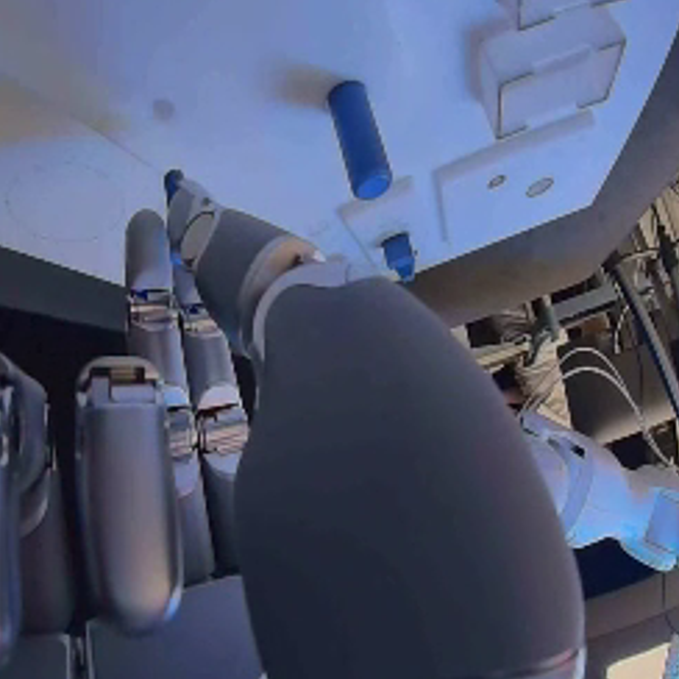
Question: Find the depth of the peg @ <354, 140>.
Answer: Roughly 5.2 inches.

Question: Find the depth of pixel <45, 43>.
Answer: Roughly 3.3 inches.

Question: Find the depth of pixel <557, 29>.
Answer: Roughly 5.0 inches.

Question: Find the depth of pixel <43, 260>.
Answer: Roughly 7.0 inches.

Question: Find the depth of pixel <37, 146>.
Answer: Roughly 4.5 inches.

Question: Find the depth of pixel <566, 212>.
Answer: Roughly 13.3 inches.

